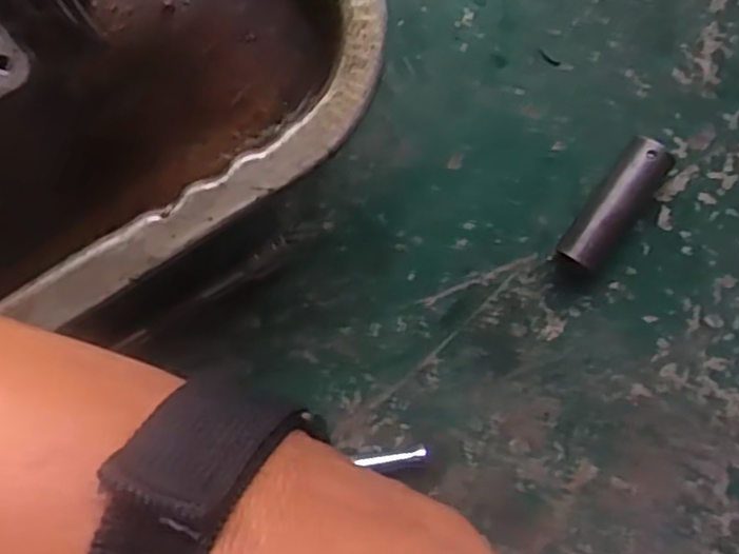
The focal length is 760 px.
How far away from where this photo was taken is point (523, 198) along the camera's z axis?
445 mm

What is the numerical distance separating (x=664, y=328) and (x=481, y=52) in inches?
7.78

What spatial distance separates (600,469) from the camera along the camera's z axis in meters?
0.47

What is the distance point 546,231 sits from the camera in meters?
0.45

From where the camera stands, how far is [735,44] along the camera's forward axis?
438mm

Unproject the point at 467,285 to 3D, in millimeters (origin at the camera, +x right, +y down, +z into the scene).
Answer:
(58, 5, 450)

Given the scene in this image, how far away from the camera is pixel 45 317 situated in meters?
0.33

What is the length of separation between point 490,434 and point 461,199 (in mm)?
143

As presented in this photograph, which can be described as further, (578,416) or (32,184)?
(578,416)

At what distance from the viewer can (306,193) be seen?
435 millimetres

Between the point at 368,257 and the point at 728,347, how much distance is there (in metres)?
0.23

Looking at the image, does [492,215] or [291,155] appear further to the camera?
[492,215]

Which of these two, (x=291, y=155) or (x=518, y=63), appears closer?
(x=291, y=155)

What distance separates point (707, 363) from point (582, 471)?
10.1 cm

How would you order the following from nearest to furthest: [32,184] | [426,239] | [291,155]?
1. [291,155]
2. [32,184]
3. [426,239]

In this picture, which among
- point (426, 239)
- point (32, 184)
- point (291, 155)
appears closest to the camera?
point (291, 155)

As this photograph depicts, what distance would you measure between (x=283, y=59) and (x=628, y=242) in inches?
8.86

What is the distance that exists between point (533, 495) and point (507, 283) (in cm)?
13.3

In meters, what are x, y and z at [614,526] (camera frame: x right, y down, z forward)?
(0.152, 0.155, 0.473)

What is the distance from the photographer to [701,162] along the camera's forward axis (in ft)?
1.46

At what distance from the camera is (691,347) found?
46.2 centimetres

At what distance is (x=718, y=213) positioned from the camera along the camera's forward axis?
449 millimetres

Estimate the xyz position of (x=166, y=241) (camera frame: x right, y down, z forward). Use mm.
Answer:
(-89, -15, 332)
